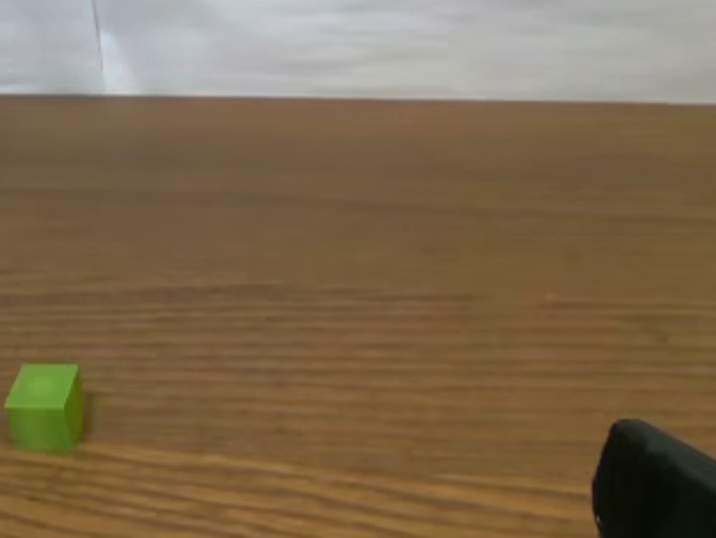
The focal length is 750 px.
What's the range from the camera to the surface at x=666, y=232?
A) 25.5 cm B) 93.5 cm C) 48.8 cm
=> C)
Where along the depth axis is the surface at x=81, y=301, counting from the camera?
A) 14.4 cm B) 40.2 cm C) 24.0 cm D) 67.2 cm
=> B)
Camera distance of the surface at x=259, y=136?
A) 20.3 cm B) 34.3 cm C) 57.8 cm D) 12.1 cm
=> C)
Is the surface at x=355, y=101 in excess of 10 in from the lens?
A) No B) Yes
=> B)
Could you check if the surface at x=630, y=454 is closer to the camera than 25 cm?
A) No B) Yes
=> B)
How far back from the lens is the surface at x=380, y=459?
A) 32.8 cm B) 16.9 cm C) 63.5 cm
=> A)
